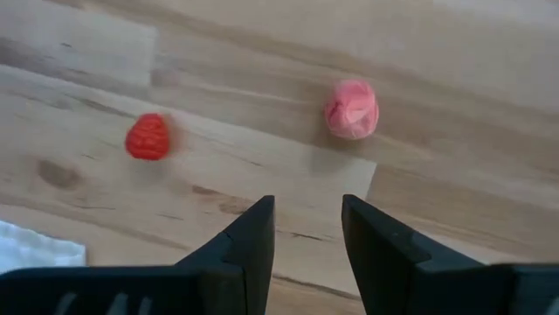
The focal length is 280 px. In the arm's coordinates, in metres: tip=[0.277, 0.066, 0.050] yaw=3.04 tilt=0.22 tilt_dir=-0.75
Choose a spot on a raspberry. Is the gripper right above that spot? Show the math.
Raspberry: at (147, 137)
Where the gripper would land: (321, 167)
Gap right in the image ≈ -0.098 m
Gap up in the image ≈ 0.017 m
Image right, in the arm's axes = (cos(yaw), sin(yaw)) = (cos(3.04), sin(3.04)) = (-0.995, 0.101)
Image up, in the arm's axes = (-sin(yaw), cos(yaw)) = (-0.101, -0.995)
Move = gap right * image right + gap up * image up = -0.098 * (-0.995, 0.101) + 0.017 * (-0.101, -0.995) = (0.096, -0.027) m
New position = tip + move = (0.277, 0.066) + (0.096, -0.027) = (0.373, 0.039) m
Distance to move = sqrt(0.096^2 + (-0.027)^2) = 0.100 m
Lined up (within 0.02 m)? 0.100 >= 0.02, so no
